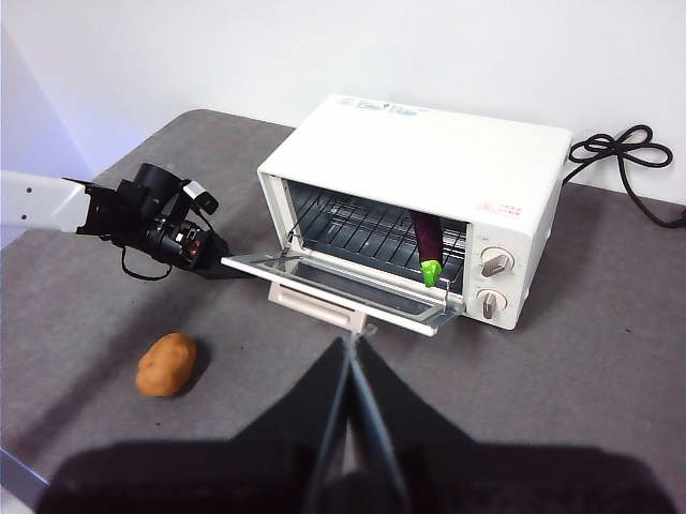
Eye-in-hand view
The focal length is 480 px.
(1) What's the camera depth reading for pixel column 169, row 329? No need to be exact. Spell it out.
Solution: Seventy-two centimetres
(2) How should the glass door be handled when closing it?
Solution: Lift it gently and swing it upward.
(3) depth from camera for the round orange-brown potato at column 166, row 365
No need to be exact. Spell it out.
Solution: Sixty-two centimetres
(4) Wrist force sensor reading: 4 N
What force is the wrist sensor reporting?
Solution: 4 N
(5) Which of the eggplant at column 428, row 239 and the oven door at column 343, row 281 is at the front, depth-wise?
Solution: The eggplant
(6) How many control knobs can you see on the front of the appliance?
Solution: There are two knobs on the front.
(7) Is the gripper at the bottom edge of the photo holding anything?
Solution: No, it doesn't appear to be holding anything.
